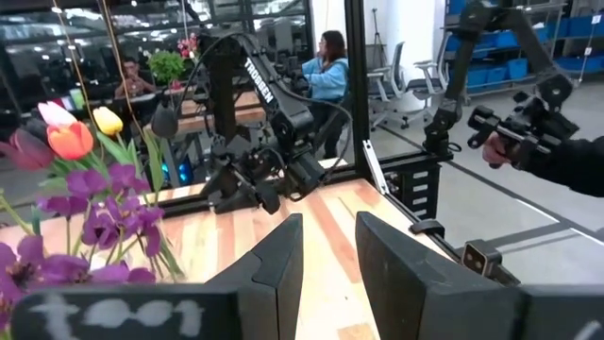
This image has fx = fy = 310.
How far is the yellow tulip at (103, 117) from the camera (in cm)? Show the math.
Physical span ≈ 5.2 cm
Edges: (95, 109), (118, 132)
Span in pixels = √((118 - 95)² + (132 - 109)²) = 33 px
Distance from the camera = focal length · physical span / span in pixels = 310 · 5.2 / 33 = 48.8 cm
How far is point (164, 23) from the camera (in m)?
4.173
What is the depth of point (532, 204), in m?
2.238
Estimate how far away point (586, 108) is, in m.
3.949
